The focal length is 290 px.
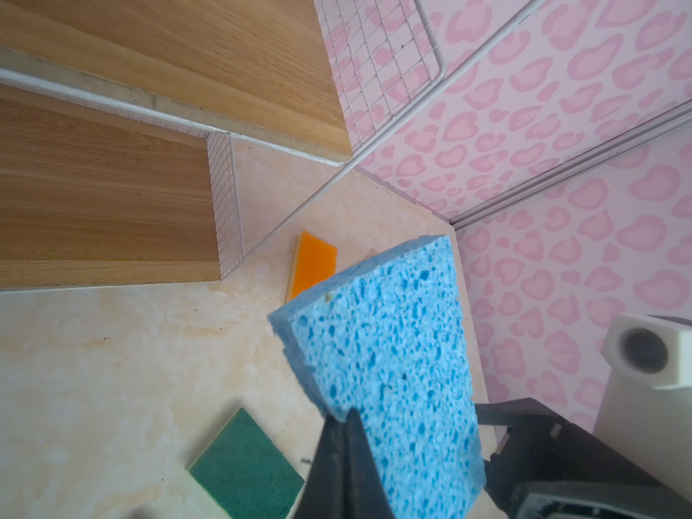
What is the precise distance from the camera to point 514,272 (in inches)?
30.48

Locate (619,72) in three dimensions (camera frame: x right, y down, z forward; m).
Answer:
(0.474, -0.303, 0.511)

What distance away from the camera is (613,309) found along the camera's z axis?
61.5 centimetres

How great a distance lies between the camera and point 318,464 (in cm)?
7.0

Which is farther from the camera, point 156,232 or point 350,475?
point 156,232

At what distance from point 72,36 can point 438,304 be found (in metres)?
0.168

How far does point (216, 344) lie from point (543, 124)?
709 millimetres

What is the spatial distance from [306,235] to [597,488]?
392mm

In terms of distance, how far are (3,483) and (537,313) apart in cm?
88.3

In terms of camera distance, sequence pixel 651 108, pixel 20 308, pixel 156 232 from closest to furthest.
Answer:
pixel 20 308 → pixel 156 232 → pixel 651 108

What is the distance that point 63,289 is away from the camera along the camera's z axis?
0.265 m

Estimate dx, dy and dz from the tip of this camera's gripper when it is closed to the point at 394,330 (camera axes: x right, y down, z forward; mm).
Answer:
(20, -27, 8)

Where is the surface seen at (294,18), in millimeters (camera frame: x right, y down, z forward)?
(-35, -155, 198)

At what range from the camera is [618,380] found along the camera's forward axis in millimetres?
174

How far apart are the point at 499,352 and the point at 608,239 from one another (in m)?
0.339

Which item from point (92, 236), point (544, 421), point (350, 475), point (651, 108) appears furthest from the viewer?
point (651, 108)

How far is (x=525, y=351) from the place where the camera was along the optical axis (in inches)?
28.29

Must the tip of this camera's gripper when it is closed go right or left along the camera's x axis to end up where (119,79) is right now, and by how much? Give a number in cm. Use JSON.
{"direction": "left", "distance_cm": 8.6}

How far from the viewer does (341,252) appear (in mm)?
526

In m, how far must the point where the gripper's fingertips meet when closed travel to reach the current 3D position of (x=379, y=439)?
0.016

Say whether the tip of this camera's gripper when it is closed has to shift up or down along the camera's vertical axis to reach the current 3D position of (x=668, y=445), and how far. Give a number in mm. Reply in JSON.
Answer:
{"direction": "down", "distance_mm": 39}

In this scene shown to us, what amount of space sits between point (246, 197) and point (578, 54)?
578 millimetres

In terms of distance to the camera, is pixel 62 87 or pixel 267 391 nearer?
pixel 62 87

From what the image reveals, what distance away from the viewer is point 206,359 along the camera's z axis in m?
0.328

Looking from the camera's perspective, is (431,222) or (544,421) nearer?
(544,421)

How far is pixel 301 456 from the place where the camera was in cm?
36.4

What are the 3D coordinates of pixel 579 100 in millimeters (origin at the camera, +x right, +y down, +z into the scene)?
(442, -280, 557)
